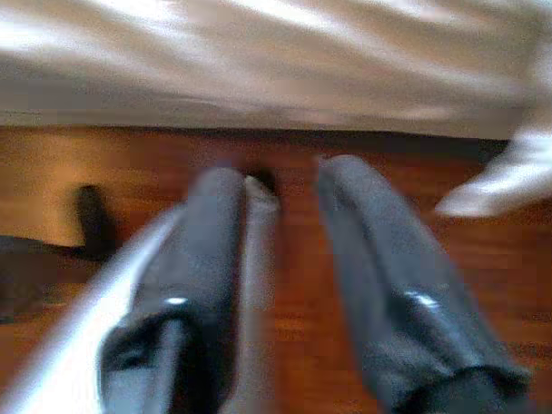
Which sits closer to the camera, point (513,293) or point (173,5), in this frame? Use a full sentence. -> In the comparison between point (513,293) and point (173,5), the closer to the camera is point (173,5).
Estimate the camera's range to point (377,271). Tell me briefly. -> The camera depth at point (377,271) is 2.4 inches.
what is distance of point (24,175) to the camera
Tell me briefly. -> From the lens, point (24,175) is about 33.8 inches away.
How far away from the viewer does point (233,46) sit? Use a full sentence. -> In this image, the depth of point (233,46) is roughly 9.9 inches.
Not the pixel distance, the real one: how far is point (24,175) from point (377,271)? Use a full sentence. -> The actual distance between point (24,175) and point (377,271) is close to 39.9 inches.
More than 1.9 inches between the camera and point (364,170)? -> Yes
